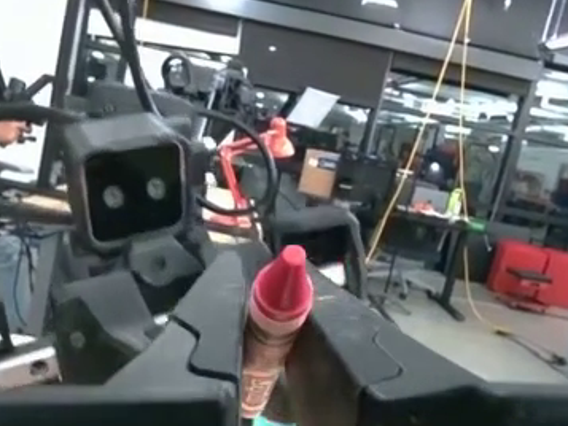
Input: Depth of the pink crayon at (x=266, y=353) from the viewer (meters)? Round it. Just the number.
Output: 0.09
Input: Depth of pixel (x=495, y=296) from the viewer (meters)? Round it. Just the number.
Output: 4.85
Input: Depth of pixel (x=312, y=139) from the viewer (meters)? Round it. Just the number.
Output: 3.90
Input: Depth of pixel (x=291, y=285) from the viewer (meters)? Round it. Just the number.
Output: 0.08
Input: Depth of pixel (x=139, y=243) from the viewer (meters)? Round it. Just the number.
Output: 0.21
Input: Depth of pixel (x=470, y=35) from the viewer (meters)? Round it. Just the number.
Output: 4.56
